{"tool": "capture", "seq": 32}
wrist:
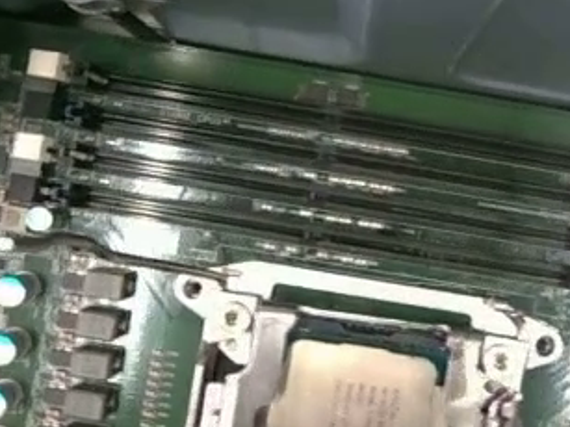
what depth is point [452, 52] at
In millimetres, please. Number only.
165
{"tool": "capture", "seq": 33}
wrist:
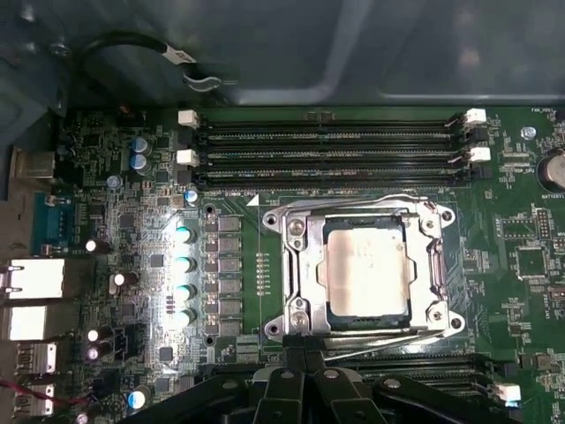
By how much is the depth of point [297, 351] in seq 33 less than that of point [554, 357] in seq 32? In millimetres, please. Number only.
46
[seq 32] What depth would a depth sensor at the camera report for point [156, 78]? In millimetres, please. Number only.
198
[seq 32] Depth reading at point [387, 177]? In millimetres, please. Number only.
193
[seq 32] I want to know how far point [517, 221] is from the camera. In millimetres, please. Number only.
190
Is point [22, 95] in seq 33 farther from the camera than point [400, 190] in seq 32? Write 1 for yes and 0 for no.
0
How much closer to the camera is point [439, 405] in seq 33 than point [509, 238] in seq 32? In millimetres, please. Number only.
93
